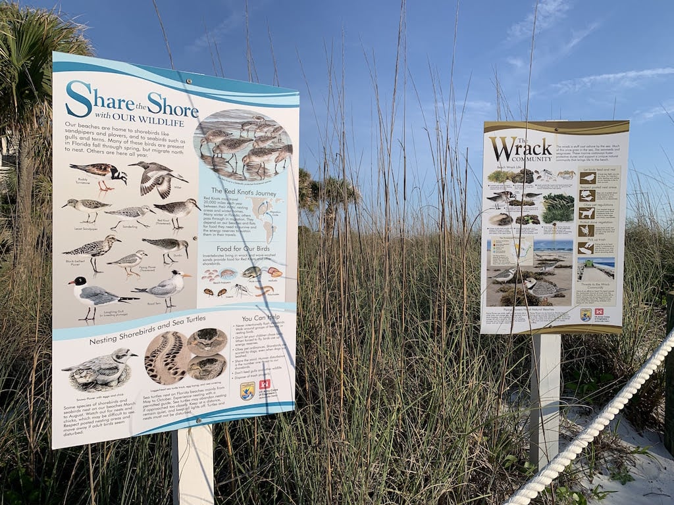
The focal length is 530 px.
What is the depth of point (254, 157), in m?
1.379
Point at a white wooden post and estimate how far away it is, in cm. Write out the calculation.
Location: (545, 398)
Edges: (541, 467), (548, 335)
Apparent span = √((548 − 541)² + (467 − 335)²) = 132 px
True span ≈ 48.0 cm
Depth = focal length × true span ÷ apparent span = 530 × 48.0 ÷ 132 = 192.7 cm
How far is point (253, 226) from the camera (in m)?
1.373
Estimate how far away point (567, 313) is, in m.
1.982
